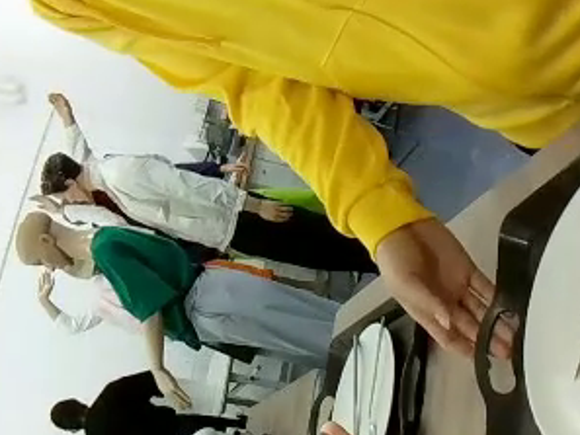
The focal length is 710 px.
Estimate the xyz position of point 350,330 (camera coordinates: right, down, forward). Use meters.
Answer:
(0.105, 0.197, 1.225)

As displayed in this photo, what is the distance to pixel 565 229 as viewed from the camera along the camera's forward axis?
0.603 m

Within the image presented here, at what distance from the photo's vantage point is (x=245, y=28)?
0.630m

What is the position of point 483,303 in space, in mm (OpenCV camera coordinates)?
(196, 85, 696)

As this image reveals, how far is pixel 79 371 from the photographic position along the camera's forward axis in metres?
5.204

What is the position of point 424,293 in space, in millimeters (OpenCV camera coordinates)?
(127, 71, 657)

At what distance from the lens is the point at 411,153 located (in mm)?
4186

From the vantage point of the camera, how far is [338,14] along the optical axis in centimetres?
60.2

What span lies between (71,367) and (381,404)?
15.503 ft

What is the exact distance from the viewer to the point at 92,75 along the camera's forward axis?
5.445m

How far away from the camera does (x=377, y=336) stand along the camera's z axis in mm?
999

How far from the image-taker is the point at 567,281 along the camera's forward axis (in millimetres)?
581

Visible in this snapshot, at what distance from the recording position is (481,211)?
0.828 metres
